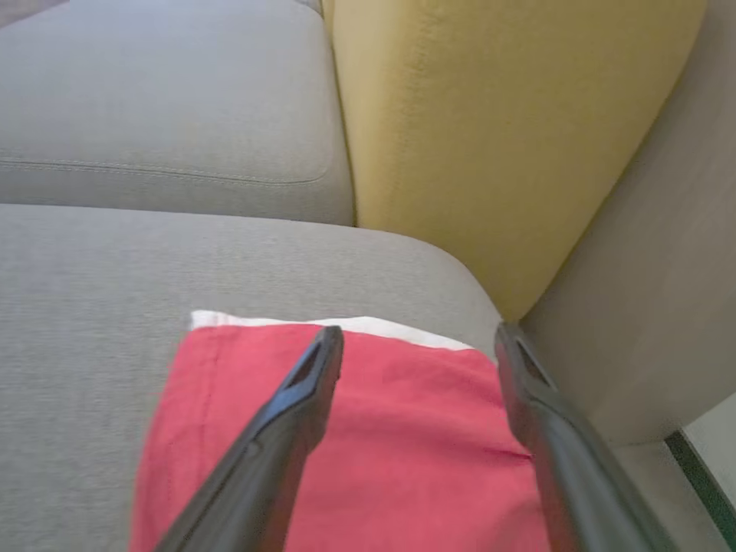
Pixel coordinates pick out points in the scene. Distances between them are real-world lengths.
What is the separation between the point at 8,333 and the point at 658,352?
55.8 cm

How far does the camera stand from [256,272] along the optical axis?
0.963ft

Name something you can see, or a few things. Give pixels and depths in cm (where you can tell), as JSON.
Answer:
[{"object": "red garment", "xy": [414, 459]}, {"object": "yellow backrest", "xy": [489, 139], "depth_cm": 38.2}]

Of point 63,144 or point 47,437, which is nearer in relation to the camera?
point 47,437

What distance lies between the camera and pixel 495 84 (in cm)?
35.0

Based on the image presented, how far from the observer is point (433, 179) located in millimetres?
413

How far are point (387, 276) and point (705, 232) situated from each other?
0.33 meters

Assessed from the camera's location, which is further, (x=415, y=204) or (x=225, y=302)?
(x=415, y=204)

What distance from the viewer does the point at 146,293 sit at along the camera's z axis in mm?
257

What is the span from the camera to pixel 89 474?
0.549ft

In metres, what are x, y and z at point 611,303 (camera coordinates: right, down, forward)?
(0.317, 0.035, 0.457)

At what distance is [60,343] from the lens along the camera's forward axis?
0.708ft

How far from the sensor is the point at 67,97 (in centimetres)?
49.3

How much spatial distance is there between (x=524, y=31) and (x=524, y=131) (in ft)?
0.29

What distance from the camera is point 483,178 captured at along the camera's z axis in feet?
1.34

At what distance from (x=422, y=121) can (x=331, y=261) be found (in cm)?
17.6

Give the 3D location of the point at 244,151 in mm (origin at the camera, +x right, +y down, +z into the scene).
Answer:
(-147, -149, 488)

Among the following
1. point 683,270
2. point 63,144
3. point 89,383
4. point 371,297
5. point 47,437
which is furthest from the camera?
point 63,144
